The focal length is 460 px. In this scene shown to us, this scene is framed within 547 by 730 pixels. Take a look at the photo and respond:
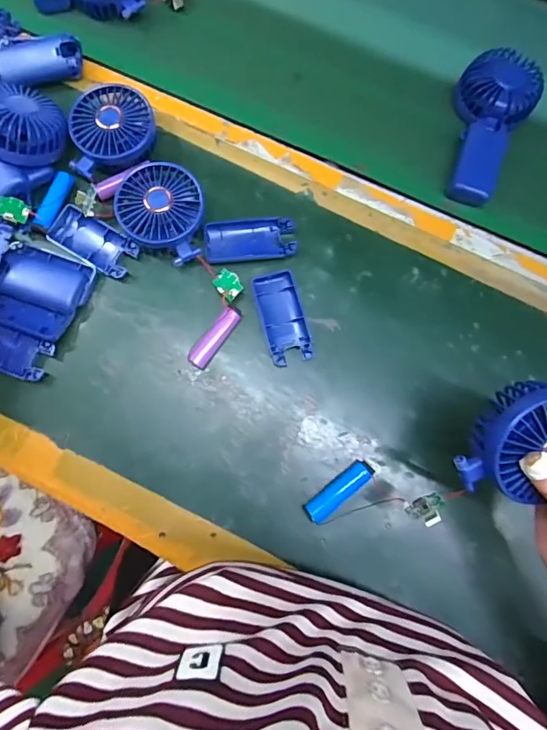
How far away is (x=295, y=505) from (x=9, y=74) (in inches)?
21.78

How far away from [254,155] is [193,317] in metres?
0.198

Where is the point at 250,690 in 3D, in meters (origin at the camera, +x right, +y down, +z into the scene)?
(-0.012, 0.161, 0.245)

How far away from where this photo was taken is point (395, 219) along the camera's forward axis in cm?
49.1

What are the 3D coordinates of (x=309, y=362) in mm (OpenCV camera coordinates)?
(35, -5, 462)

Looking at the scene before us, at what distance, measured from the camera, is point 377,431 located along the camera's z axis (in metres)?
0.462

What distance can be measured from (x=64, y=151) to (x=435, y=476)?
50.3 centimetres

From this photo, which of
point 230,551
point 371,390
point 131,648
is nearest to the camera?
point 131,648

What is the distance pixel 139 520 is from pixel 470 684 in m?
0.275

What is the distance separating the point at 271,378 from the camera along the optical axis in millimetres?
453

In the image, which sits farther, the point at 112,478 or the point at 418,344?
the point at 418,344

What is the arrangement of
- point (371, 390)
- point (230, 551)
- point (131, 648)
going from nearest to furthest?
point (131, 648) → point (230, 551) → point (371, 390)

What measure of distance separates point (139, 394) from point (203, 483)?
10.5 cm

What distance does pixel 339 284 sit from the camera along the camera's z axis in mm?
478

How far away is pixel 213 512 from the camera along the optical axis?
17.25 inches

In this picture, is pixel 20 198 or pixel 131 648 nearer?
pixel 131 648

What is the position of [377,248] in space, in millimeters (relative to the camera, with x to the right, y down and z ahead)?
(111, -127, 482)

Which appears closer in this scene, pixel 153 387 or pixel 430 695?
pixel 430 695

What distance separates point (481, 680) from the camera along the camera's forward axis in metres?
0.310

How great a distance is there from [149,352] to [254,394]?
11.3 centimetres

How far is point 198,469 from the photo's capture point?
0.441 metres

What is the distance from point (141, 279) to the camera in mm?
460

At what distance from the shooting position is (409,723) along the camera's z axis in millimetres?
254
